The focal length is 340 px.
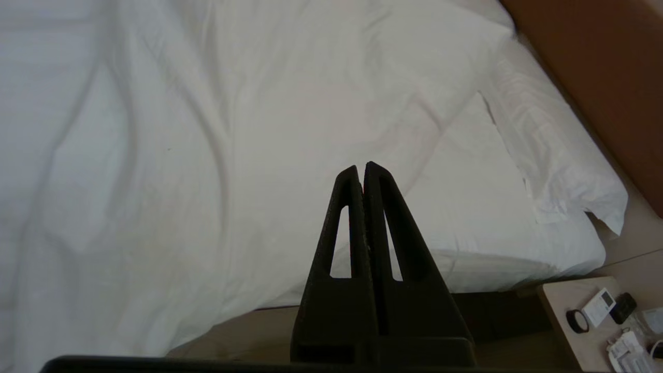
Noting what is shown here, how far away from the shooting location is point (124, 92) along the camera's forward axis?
384 millimetres

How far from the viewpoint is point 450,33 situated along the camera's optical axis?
26.38 inches

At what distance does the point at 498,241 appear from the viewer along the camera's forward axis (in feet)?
2.401

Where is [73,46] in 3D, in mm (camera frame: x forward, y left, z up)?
(375, 289, 162)

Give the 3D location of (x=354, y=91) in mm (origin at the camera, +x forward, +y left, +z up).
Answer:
(491, -33, 145)

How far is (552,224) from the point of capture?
0.880 meters

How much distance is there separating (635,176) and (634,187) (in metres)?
0.039

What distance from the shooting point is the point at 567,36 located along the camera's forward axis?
118.6 centimetres

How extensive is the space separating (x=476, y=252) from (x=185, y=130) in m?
0.584

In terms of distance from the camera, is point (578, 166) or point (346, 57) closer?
point (346, 57)

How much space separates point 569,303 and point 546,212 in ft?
0.837

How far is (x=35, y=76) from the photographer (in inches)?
13.36

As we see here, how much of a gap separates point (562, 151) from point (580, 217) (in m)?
0.208

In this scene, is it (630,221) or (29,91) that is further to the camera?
(630,221)

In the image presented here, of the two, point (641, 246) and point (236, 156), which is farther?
point (641, 246)

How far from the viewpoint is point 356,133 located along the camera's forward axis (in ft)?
1.574

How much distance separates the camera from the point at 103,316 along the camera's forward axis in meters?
0.383
